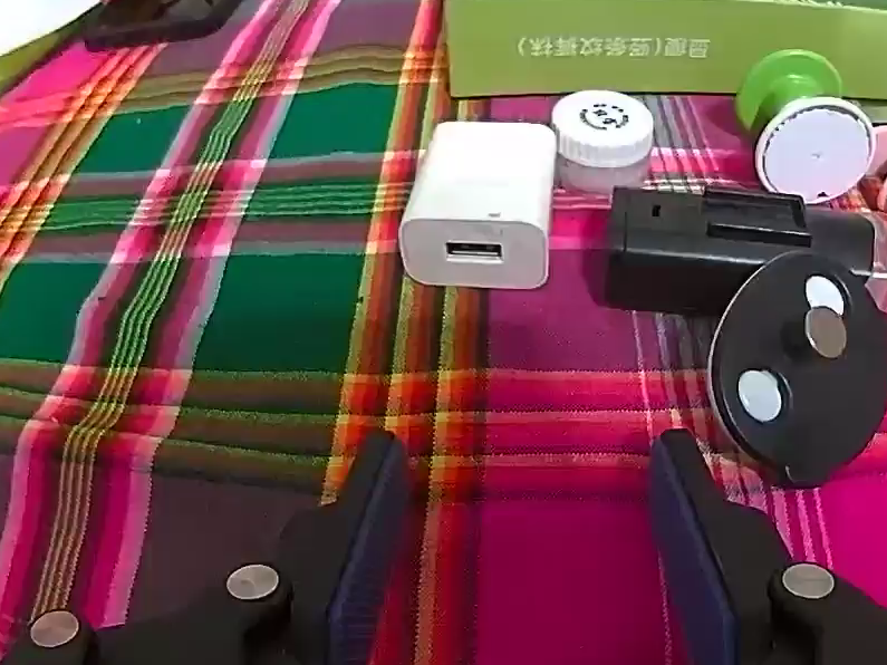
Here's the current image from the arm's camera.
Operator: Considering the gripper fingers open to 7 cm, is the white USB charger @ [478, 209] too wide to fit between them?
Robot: no
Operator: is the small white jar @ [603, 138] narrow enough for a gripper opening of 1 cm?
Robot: no
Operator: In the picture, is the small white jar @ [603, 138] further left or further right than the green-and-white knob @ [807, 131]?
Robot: left
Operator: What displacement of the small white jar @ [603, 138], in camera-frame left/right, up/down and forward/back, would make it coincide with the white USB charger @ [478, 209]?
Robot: left: 3.0 cm / down: 2.0 cm / back: 2.1 cm
